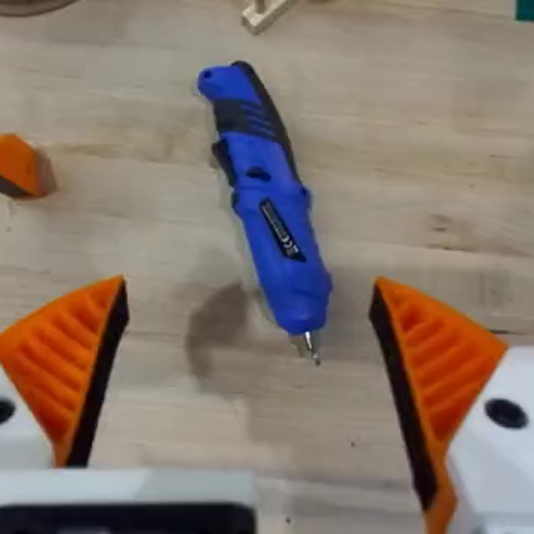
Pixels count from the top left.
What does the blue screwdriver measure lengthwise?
19.8 cm
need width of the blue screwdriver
5.2 cm
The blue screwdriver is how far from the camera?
38.1 cm
